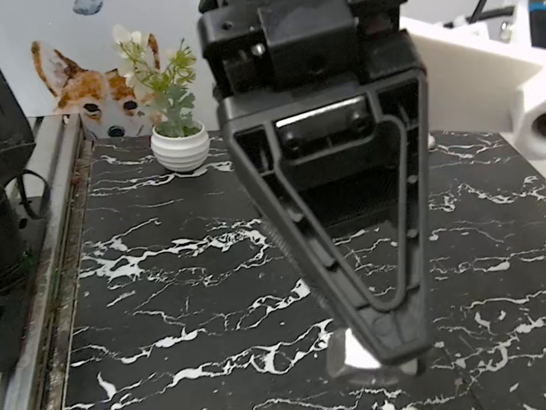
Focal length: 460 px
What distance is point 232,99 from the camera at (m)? 0.171m.
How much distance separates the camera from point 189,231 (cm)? 46.4cm.
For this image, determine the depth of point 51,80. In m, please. 0.658m.
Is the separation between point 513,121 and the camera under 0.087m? No.
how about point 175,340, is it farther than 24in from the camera No.
